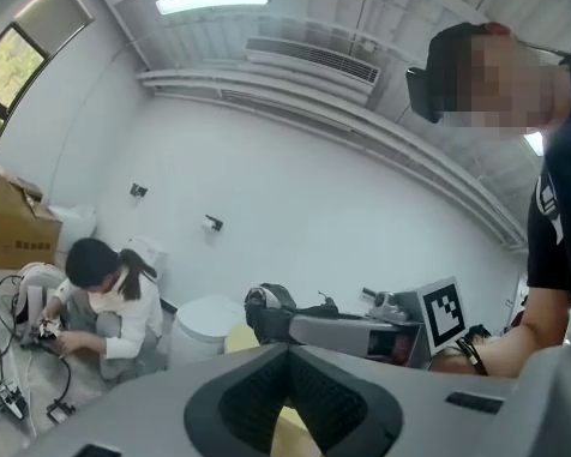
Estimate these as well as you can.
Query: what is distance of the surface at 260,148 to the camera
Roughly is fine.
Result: I'd estimate 177 cm.
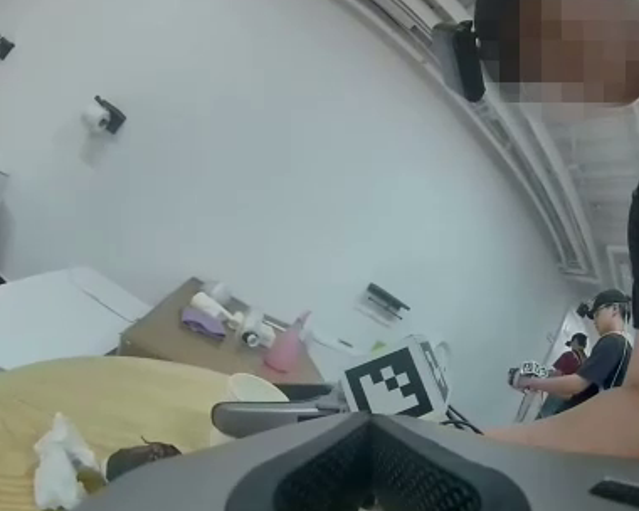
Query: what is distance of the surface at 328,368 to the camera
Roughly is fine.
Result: I'd estimate 107 cm.
